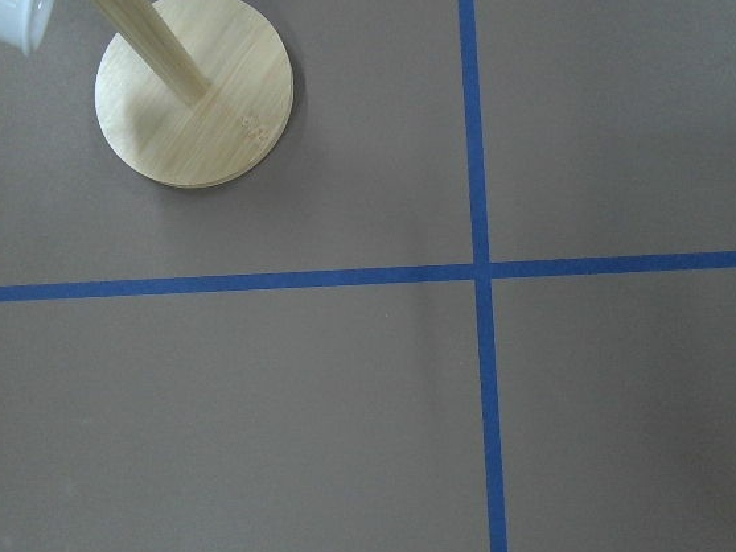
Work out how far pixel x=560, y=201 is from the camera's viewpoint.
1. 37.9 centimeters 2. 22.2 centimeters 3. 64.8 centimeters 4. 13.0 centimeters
1
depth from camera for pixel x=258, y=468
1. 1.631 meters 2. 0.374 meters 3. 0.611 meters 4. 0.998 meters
2
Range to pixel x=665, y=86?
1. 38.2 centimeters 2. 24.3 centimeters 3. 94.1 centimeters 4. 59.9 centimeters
1
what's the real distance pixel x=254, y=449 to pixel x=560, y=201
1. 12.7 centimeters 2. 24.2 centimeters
2
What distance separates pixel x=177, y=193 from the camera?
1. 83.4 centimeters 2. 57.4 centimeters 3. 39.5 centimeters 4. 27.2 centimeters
3
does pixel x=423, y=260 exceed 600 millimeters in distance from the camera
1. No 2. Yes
1
